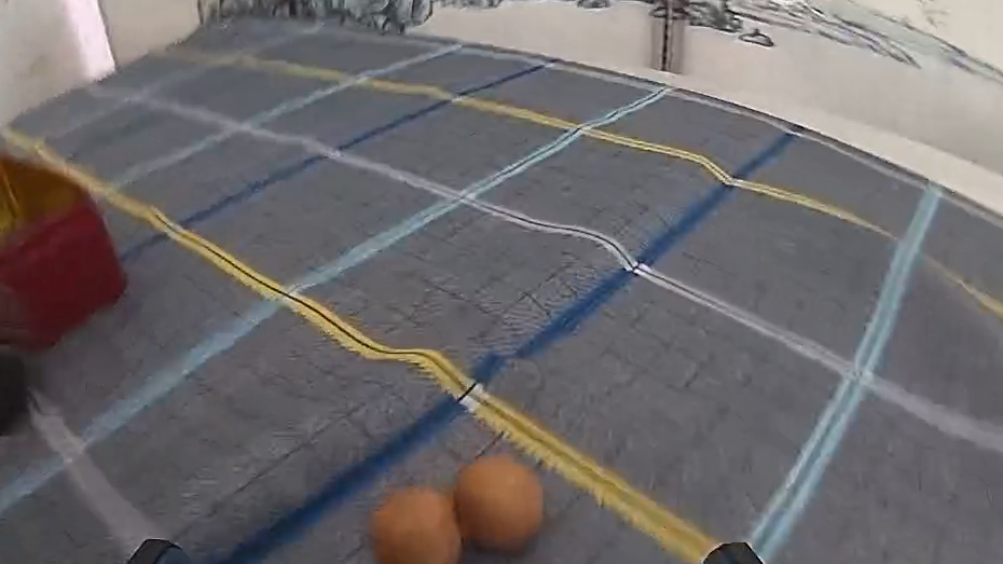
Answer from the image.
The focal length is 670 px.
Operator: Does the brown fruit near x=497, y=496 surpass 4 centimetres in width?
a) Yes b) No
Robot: b)
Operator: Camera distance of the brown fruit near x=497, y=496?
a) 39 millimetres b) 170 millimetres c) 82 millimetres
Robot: b)
